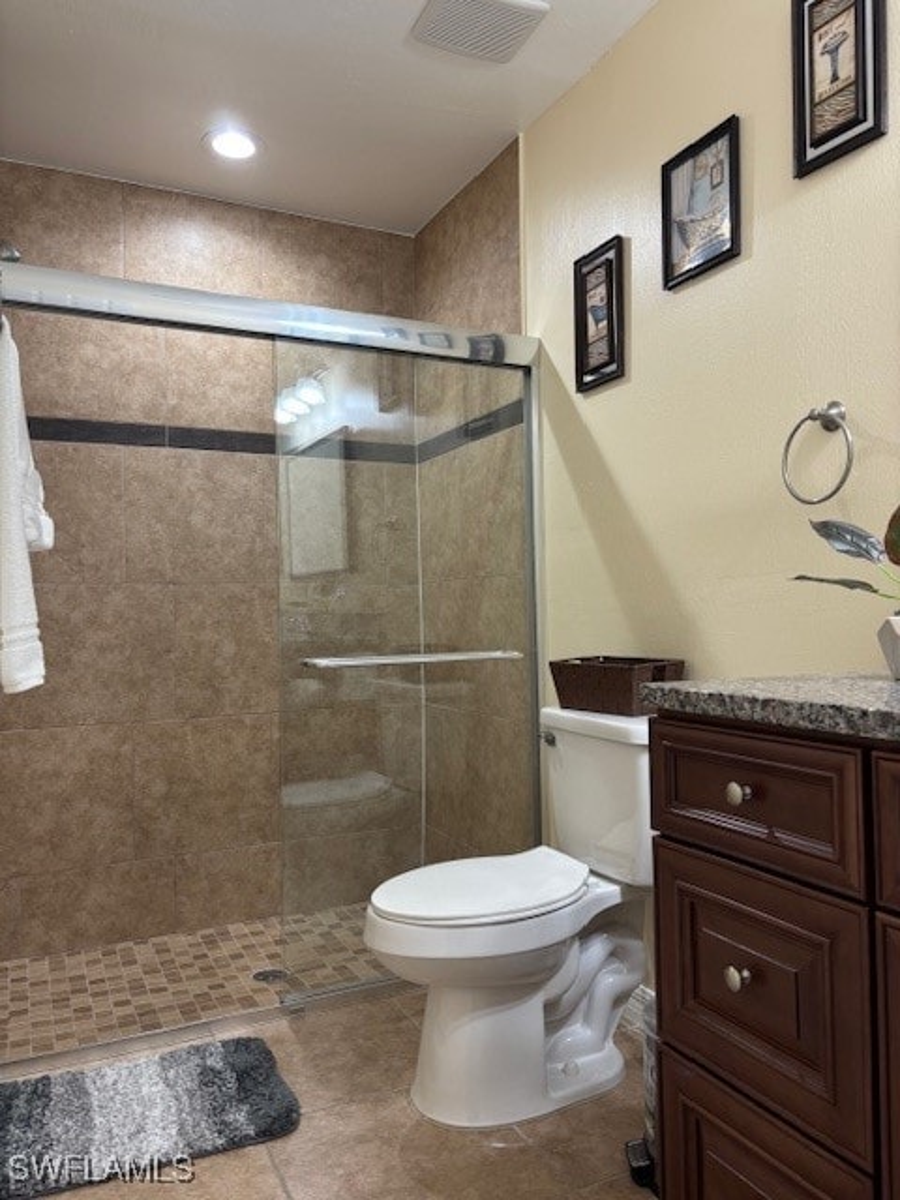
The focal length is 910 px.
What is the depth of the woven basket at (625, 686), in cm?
207.6
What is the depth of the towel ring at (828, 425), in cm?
168.7
